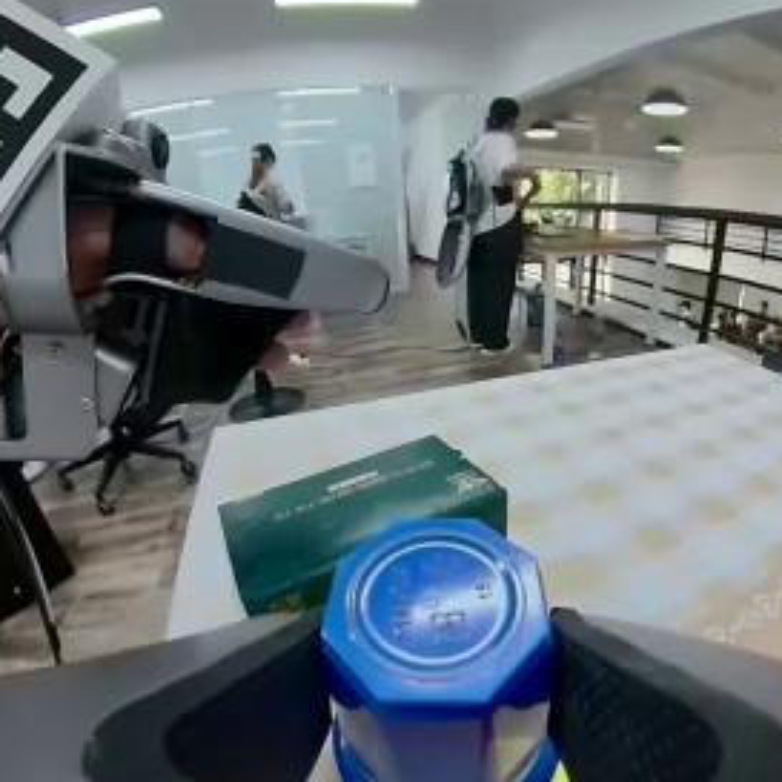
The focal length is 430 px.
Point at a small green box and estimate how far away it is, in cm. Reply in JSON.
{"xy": [290, 537], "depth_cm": 21.5}
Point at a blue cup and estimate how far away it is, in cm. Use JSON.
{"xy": [436, 640], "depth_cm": 7.7}
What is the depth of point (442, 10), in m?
3.36
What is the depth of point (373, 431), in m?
0.47
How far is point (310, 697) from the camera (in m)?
0.08
